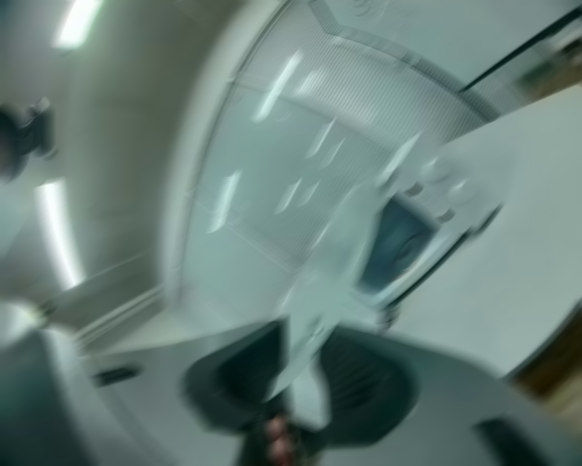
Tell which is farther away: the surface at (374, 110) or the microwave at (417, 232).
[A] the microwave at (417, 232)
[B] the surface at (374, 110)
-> [B]
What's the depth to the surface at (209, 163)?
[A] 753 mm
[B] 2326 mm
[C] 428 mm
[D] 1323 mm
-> [D]
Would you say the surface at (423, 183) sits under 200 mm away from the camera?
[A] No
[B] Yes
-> [A]
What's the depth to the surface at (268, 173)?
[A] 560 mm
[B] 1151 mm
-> [B]
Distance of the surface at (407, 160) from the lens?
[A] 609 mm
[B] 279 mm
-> [B]
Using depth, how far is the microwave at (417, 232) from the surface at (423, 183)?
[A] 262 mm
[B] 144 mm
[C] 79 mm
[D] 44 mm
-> [A]
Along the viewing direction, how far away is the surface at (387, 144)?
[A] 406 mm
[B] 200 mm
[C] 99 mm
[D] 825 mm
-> [D]
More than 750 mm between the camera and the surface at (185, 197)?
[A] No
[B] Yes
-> [B]
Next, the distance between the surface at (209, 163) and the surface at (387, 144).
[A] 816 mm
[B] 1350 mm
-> [B]
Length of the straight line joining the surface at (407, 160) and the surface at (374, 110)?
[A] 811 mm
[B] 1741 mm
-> [A]
